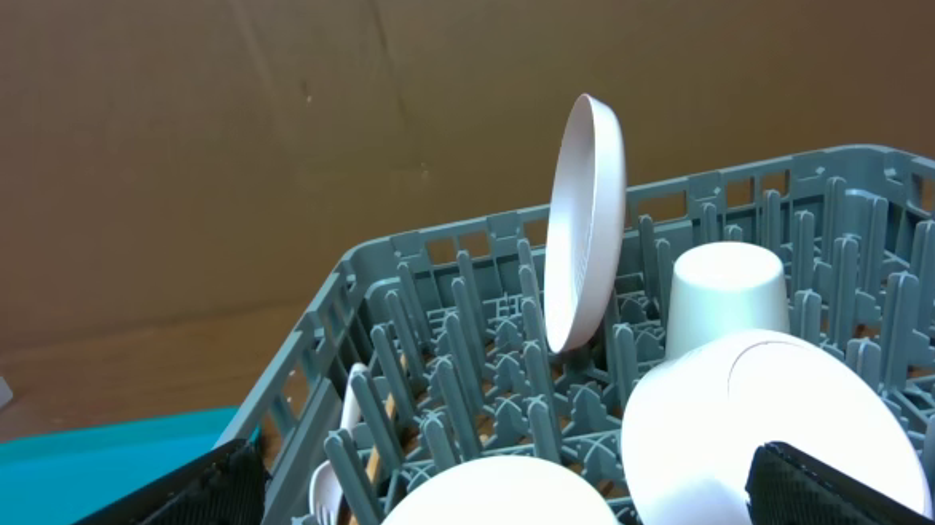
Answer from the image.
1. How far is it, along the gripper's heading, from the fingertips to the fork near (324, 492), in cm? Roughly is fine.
16 centimeters
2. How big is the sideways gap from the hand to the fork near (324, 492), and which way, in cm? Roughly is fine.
Left by 11 centimeters
